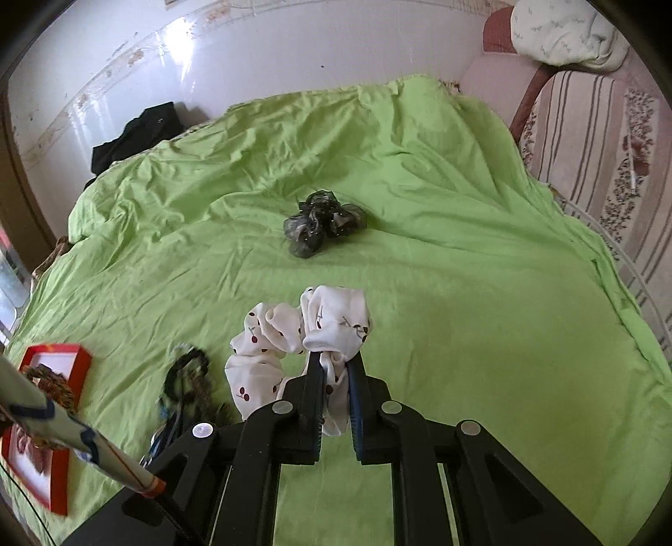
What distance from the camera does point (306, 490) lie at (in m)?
0.148

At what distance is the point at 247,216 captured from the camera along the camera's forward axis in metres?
0.397

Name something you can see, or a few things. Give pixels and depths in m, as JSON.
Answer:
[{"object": "white cherry-print scrunchie", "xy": [290, 336], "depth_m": 0.130}, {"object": "dark sheer scrunchie", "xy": [321, 223], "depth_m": 0.313}]

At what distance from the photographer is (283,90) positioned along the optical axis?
54.5cm

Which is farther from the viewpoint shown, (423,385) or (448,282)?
(448,282)

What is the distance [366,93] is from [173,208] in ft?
1.410

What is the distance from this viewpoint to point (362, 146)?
384mm

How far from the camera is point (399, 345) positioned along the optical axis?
0.224 metres

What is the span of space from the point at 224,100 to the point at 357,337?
779 millimetres

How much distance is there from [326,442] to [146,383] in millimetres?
207

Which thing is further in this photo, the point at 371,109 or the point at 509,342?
the point at 371,109

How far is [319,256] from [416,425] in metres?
0.275

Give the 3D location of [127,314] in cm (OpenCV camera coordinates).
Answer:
(-31.0, 3.7, 30.2)

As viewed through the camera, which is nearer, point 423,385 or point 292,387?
point 292,387

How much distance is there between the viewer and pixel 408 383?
0.644 feet

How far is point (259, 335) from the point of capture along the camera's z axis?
0.441 ft

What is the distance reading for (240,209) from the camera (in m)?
0.399

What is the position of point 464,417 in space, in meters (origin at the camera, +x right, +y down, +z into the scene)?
(0.104, 0.099, 0.164)
